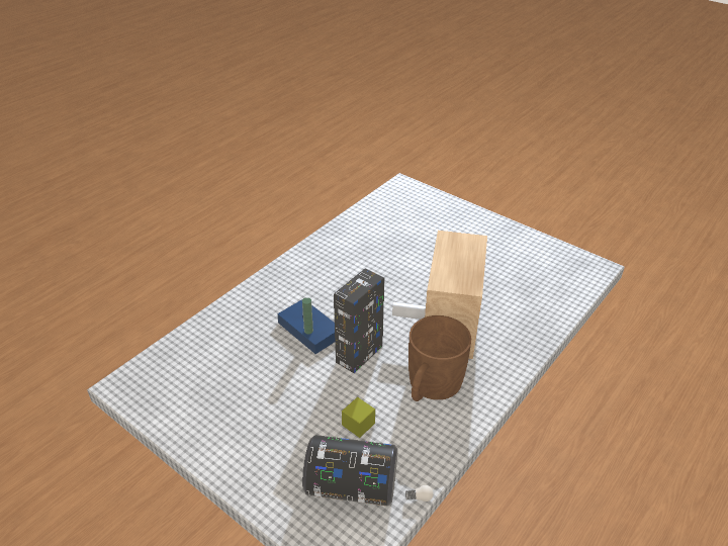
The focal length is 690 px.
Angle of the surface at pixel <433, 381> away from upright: 3 deg
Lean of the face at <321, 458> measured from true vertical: 70 deg
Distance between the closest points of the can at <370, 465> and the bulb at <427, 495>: 15 mm
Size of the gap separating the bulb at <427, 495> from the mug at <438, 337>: 122 mm
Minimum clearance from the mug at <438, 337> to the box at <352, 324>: 59 mm
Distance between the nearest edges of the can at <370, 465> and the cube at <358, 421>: 39 mm
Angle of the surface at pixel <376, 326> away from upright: 0 deg
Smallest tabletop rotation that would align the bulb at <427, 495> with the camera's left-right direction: 7 deg
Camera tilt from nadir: 50 deg
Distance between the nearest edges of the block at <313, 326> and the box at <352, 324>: 27 mm
